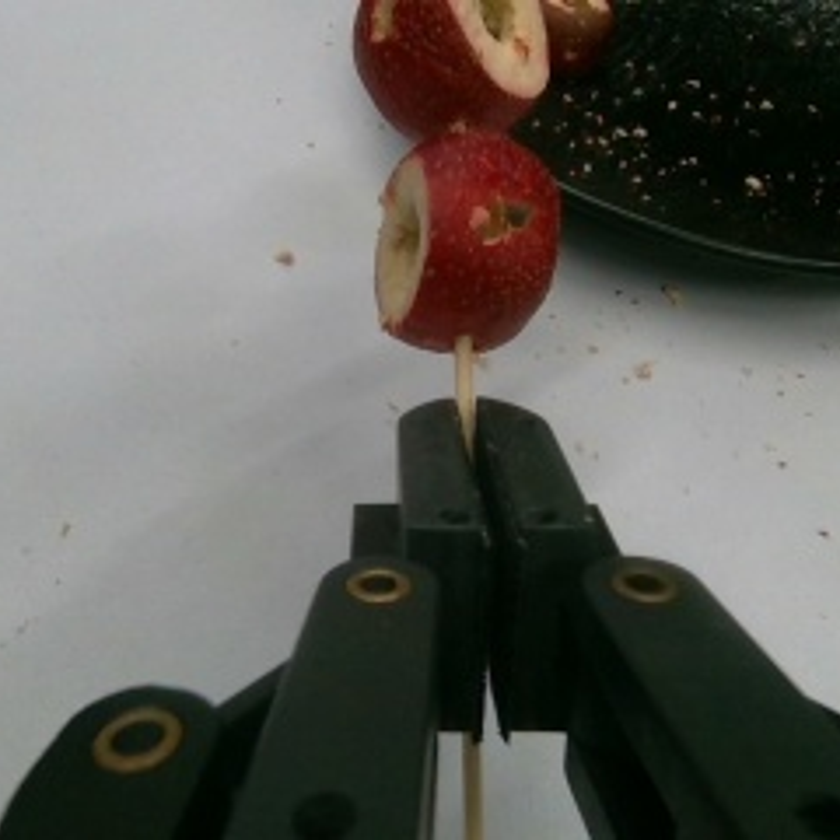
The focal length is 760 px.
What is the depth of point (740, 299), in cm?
19.4
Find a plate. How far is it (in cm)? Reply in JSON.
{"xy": [838, 138], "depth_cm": 22.8}
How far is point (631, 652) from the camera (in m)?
0.060
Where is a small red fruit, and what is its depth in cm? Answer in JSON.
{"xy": [467, 236], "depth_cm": 8.4}
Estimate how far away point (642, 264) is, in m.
0.198
